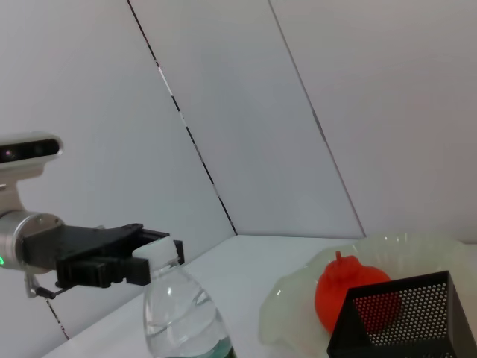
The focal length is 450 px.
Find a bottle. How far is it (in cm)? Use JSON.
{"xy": [184, 326], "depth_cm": 35.1}
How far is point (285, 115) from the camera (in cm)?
71.1
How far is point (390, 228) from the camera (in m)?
0.645
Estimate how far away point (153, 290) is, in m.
0.356
